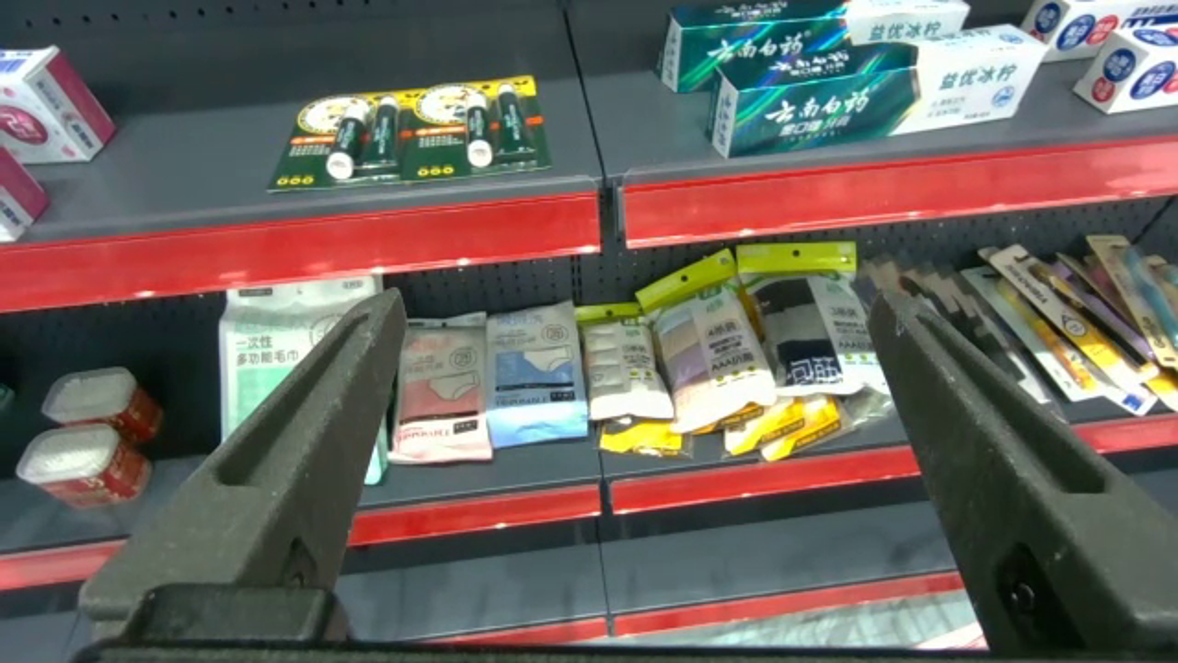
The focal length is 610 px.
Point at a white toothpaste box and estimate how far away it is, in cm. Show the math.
Location: (56, 120)
Opposite edges: (57, 48), (57, 161)
Size in the image = 161 - 48 = 113 px
Real size ≈ 7.1 cm
Distance from the camera = focal length · real size / size in the image = 610 · 7.1 / 113 = 38.3 cm
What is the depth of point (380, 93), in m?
0.474
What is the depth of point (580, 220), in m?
0.384
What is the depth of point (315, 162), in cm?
40.7
